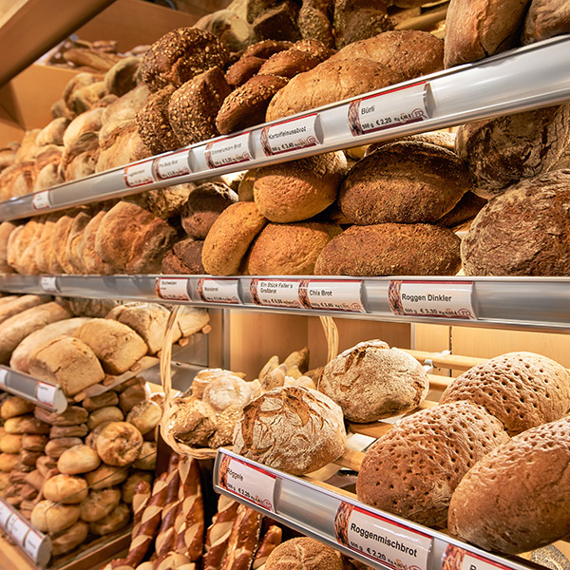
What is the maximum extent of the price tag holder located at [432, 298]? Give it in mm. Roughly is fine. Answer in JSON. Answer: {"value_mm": 100}
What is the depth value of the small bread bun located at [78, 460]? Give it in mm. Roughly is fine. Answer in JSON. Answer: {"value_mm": 1795}
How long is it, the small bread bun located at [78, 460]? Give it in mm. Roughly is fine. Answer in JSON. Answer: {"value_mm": 95}
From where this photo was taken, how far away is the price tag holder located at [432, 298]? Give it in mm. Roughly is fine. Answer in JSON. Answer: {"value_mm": 946}
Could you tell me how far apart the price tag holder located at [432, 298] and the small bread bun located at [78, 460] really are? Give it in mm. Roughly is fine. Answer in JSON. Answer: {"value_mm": 1130}
